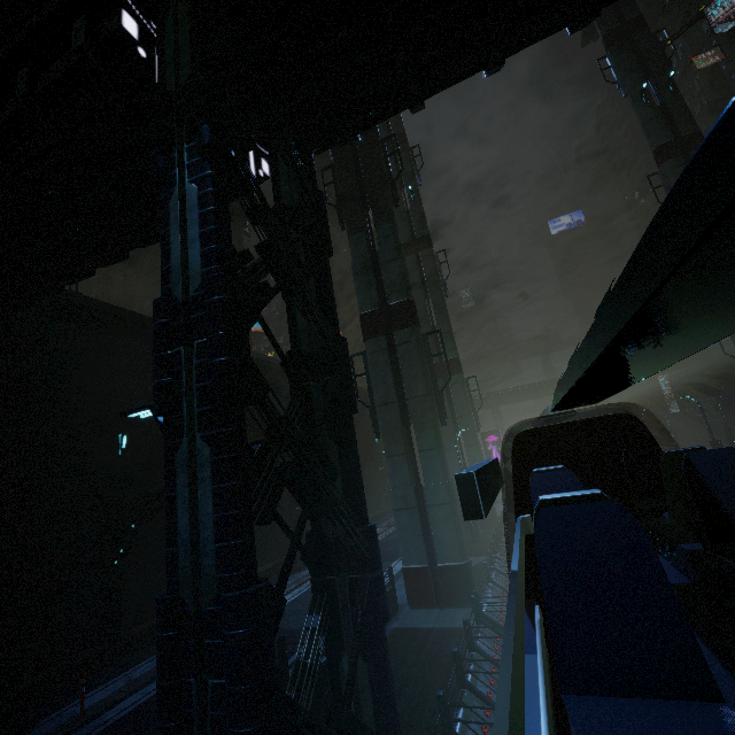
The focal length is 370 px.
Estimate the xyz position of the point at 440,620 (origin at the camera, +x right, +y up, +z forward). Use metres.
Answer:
(2.09, -7.25, 10.52)

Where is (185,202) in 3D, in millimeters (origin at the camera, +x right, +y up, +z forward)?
(-2192, 1985, 4426)

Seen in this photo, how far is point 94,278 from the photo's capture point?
74000mm

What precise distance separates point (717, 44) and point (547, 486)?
73.7m

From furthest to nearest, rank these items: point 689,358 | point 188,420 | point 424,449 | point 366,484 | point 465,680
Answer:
point 689,358, point 366,484, point 424,449, point 465,680, point 188,420

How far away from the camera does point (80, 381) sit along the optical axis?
1476cm

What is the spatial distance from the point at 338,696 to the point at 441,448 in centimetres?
802

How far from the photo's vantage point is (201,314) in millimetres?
3855

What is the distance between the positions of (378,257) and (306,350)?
30.4ft

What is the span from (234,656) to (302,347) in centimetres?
437

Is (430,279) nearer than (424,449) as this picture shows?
No

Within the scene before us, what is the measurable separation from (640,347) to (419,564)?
11928mm

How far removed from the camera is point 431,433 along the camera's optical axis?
1246cm

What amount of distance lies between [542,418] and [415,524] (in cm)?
625

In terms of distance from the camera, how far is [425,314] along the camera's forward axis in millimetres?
24484

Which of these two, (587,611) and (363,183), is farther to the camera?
(363,183)

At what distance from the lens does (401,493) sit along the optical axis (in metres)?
12.4

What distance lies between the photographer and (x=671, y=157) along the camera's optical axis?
67.0 feet

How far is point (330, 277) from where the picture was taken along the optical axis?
21.7 ft

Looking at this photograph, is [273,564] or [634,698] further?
[273,564]

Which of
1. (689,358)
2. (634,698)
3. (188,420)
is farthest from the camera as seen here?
(689,358)

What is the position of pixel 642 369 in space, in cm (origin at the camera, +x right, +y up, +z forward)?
(189, -1, 252)

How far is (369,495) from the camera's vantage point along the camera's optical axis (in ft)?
123
